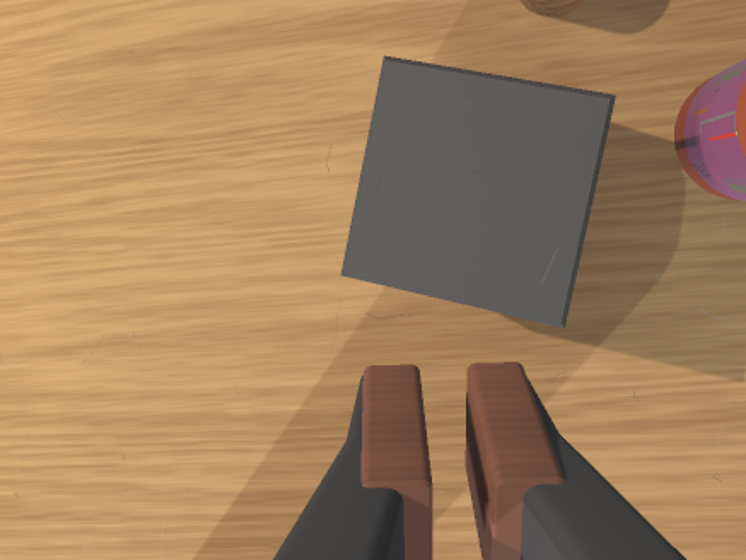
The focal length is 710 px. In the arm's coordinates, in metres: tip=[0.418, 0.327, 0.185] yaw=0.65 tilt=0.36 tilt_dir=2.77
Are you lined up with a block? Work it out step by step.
Block: pixel (477, 188)
Going straight down, the gripper lands at: (480, 301)
Error right in the image ≈ 0.003 m
Error up in the image ≈ 0.040 m
Image right, in the arm's axes = (cos(yaw), sin(yaw)) = (cos(0.65), sin(0.65)) = (0.796, 0.605)
Image up, in the arm's axes = (-sin(yaw), cos(yaw)) = (-0.605, 0.796)
Move = error right × image right + error up × image up = 0.003 × (0.796, 0.605) + 0.040 × (-0.605, 0.796) = (-0.022, 0.034) m
Target = tip + move = (0.418, 0.327) + (-0.022, 0.034) = (0.396, 0.361) m
Length of the move = √((-0.022)² + 0.034²) = 0.040 m
Lined up (within 0.02 m)? 0.040 ≥ 0.02, so no
